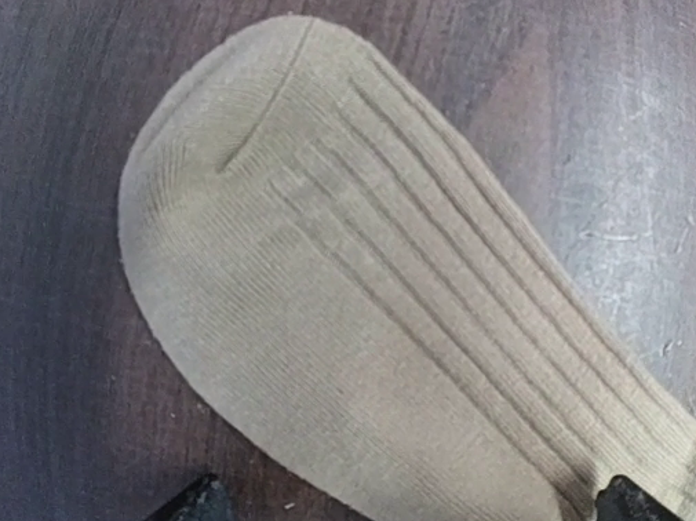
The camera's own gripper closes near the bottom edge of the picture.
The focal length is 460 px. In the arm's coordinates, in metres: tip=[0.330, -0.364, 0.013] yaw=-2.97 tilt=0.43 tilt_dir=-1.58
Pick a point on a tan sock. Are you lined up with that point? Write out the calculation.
Tan sock: pixel (336, 273)
Going straight down, the gripper lands at: (412, 499)
Gap right in the image ≈ -0.016 m
Gap up in the image ≈ 0.052 m
Image right, in the arm's axes = (cos(yaw), sin(yaw)) = (cos(-2.97), sin(-2.97)) = (-0.985, -0.171)
Image up, in the arm's axes = (-sin(yaw), cos(yaw)) = (0.171, -0.985)
Move = gap right * image right + gap up * image up = -0.016 * (-0.985, -0.171) + 0.052 * (0.171, -0.985) = (0.025, -0.048) m
Target = tip + move = (0.330, -0.364) + (0.025, -0.048) = (0.355, -0.412) m
Distance to move = sqrt(0.025^2 + (-0.048)^2) = 0.054 m
Lined up (within 0.02 m)? 0.054 >= 0.02, so no
